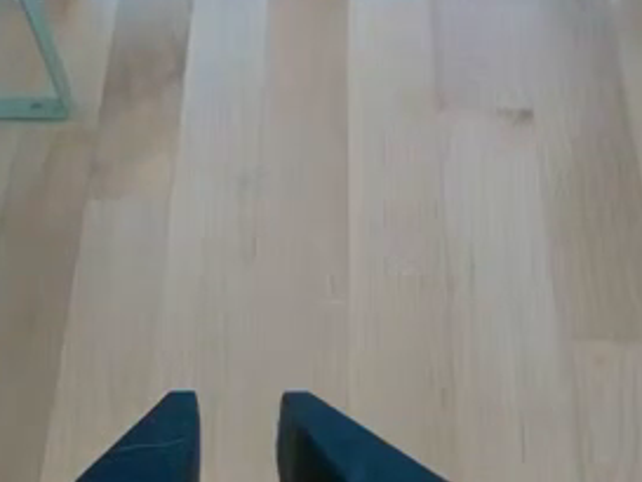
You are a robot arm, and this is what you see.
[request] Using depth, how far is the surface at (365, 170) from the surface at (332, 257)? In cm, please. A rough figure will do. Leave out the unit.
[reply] 5
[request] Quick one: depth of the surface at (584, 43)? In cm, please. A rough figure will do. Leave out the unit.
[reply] 46
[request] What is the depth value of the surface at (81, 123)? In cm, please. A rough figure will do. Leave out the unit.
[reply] 43
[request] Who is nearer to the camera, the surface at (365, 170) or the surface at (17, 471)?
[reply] surface at (17, 471)
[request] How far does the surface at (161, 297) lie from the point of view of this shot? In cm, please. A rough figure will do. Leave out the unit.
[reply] 38
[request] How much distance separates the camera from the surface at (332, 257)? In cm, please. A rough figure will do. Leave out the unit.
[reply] 39
